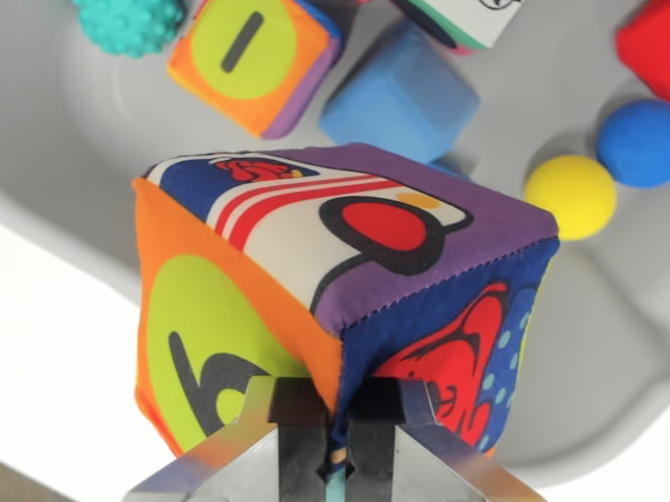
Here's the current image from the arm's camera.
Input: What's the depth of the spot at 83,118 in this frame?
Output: around 40.0 cm
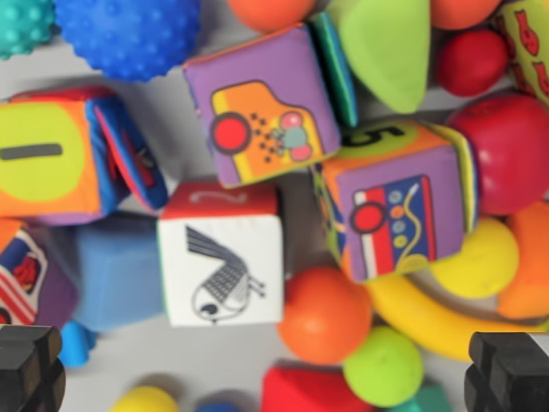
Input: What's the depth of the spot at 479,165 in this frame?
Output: around 32.9 cm
